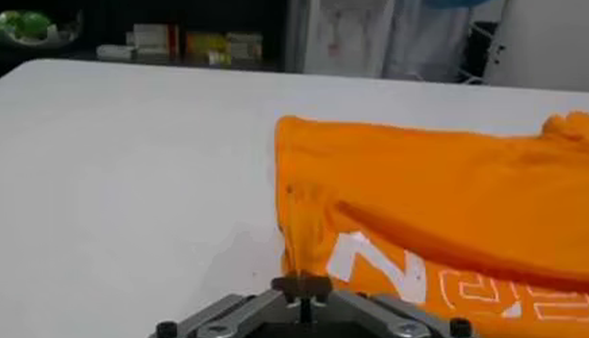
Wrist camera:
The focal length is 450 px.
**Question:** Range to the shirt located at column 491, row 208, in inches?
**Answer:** 15.3in

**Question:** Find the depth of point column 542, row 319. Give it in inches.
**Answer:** 10.9in

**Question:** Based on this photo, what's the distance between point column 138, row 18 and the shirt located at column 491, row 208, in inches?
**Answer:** 69.9in

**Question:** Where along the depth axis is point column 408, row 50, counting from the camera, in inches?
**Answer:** 80.0in

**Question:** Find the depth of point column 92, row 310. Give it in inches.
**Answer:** 10.0in

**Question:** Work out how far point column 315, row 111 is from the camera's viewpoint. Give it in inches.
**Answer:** 21.1in

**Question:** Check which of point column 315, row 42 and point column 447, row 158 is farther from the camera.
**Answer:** Point column 315, row 42

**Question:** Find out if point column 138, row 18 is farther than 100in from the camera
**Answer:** No

